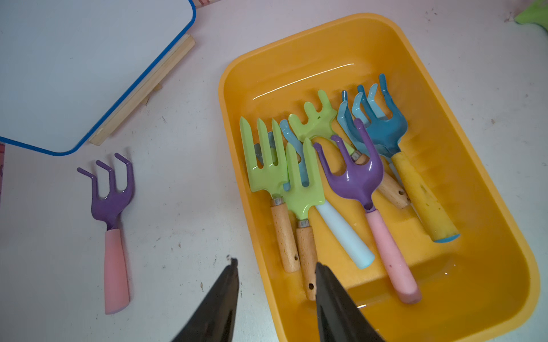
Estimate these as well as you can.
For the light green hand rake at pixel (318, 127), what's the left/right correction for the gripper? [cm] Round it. 7 cm right
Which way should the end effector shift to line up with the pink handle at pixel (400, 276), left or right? Right
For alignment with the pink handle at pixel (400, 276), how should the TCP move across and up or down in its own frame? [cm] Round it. 14 cm right and 11 cm down
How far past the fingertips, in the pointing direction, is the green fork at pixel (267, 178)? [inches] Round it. 6 in
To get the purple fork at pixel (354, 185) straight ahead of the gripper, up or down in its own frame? Down
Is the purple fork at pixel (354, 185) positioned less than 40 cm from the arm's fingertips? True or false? True
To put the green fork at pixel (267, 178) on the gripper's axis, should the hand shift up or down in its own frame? Down
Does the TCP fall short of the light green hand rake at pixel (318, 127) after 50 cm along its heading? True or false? False
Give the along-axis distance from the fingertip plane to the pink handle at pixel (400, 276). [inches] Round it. 3 in
